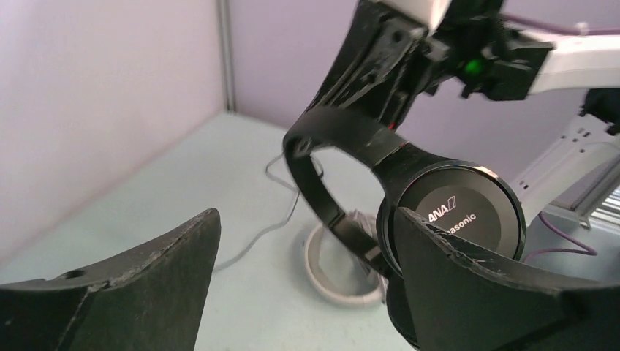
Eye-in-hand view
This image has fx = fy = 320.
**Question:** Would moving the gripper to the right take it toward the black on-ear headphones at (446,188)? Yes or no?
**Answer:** Yes

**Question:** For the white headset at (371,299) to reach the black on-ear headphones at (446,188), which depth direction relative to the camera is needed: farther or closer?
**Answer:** Closer

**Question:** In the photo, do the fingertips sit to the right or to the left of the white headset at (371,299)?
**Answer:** Left

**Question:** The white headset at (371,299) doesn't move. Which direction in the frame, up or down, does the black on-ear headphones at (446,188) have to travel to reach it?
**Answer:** Down

